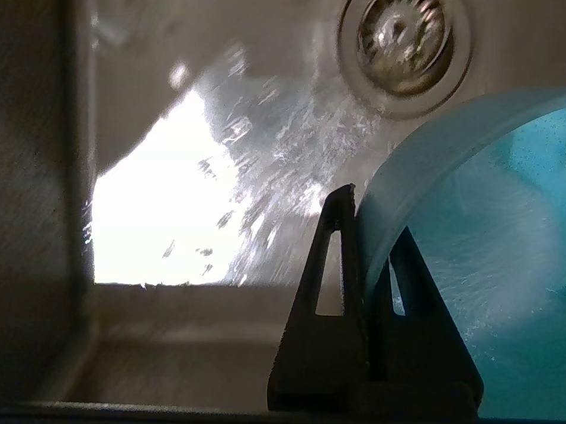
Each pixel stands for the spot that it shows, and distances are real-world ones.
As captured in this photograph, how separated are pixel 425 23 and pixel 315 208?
171 millimetres

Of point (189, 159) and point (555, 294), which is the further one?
point (189, 159)

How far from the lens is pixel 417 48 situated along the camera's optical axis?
0.977 ft

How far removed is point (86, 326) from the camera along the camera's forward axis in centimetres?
31.9

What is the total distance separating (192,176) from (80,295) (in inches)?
5.01

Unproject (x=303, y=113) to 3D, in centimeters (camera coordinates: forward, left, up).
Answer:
(30.0, -1.6, 7.7)

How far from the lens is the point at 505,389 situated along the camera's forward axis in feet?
0.478

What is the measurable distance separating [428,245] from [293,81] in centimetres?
18.8

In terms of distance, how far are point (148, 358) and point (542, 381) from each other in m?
0.276

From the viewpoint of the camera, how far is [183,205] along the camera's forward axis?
311mm

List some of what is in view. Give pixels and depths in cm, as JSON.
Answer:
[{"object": "drain", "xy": [403, 47], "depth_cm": 29.7}, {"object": "blue bowl", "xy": [560, 236], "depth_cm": 14.5}]

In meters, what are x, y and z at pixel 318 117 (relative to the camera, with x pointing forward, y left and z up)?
(0.301, -0.029, 0.074)

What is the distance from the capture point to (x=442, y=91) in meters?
0.307

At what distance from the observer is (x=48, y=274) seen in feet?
0.888

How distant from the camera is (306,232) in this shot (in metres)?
0.324

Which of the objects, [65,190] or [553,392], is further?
[65,190]

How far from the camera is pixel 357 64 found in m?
0.296
